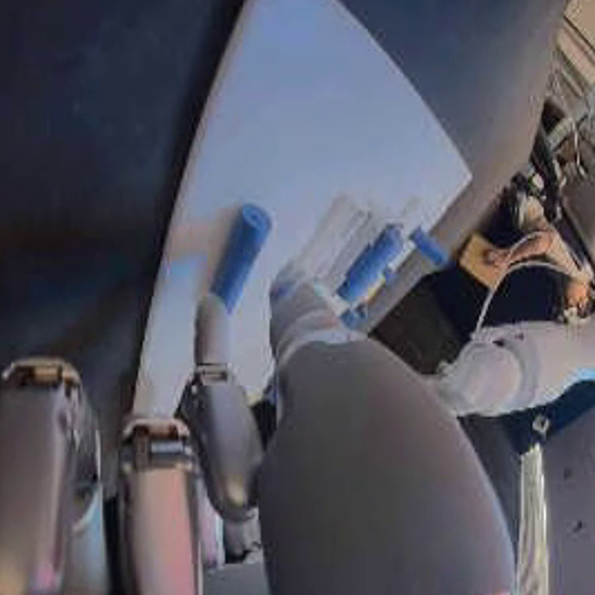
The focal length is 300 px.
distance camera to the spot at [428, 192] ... 0.29 m
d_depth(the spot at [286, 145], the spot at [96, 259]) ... 0.03 m
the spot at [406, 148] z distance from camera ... 0.20 m
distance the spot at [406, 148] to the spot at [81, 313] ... 0.20 m
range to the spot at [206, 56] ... 0.08 m
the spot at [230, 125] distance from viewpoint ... 0.10 m
